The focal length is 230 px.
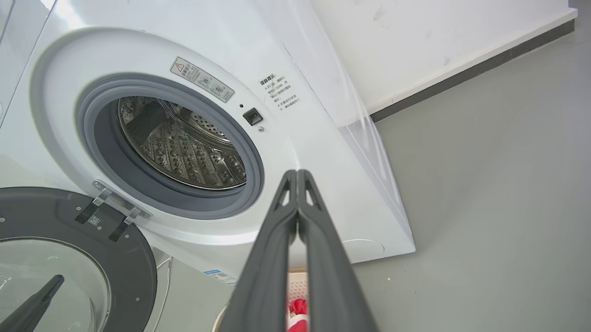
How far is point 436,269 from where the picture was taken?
48.0 centimetres

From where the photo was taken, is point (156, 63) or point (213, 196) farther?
point (213, 196)

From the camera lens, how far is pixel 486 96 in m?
0.70

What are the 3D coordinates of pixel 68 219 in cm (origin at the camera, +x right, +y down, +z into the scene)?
(-45.5, 11.4, 43.7)

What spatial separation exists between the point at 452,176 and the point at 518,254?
0.24m

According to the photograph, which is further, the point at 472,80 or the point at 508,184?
the point at 472,80

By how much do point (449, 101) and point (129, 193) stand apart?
100.3 cm

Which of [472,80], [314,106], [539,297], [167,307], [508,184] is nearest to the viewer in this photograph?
[314,106]

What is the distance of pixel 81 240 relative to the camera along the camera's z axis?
17.69 inches

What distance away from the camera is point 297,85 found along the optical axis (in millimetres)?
275

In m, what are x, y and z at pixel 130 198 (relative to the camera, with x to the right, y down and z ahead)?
(-0.375, 0.079, 0.512)

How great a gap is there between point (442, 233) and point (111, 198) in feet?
2.52

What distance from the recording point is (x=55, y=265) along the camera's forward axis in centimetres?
42.2

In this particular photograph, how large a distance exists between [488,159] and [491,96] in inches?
10.44

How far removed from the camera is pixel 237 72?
0.885 feet

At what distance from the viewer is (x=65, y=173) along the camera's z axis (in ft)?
1.47

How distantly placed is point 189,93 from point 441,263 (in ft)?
1.93

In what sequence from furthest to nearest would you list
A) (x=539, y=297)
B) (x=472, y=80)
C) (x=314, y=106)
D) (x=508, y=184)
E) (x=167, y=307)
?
(x=167, y=307) > (x=472, y=80) > (x=508, y=184) > (x=539, y=297) > (x=314, y=106)

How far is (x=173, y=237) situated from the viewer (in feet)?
1.88

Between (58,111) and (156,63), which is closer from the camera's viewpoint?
(156,63)

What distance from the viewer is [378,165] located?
0.51 meters

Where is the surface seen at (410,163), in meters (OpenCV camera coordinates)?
(0.369, 0.001, 0.715)

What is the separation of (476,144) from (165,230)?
870mm
